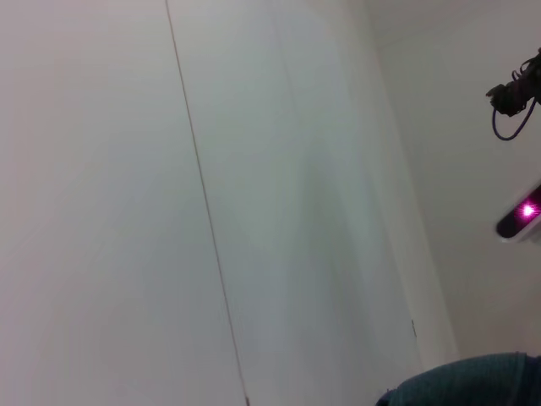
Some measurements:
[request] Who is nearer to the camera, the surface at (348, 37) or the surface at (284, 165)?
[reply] the surface at (284, 165)
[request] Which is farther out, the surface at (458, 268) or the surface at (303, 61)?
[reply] the surface at (458, 268)
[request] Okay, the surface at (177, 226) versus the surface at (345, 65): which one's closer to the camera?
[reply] the surface at (177, 226)
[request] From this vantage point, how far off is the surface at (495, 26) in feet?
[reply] 5 feet
